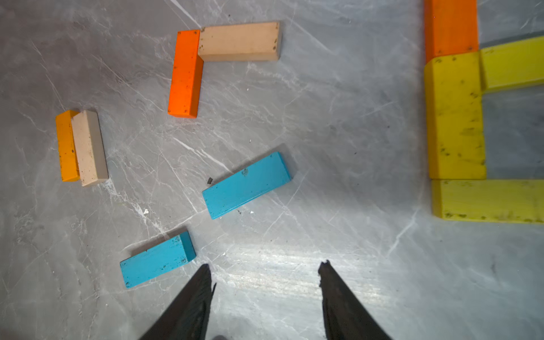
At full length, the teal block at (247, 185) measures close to 9.0 cm.
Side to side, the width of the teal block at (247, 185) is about 2.9 cm.
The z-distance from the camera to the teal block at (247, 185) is 18.7 cm.
